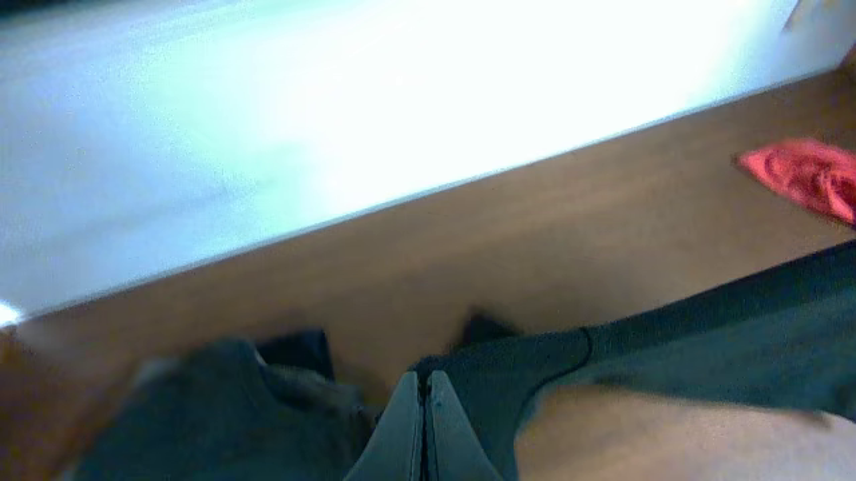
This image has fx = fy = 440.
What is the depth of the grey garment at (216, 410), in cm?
48.5
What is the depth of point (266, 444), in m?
0.44
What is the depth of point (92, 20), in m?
0.45
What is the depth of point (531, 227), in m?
0.71
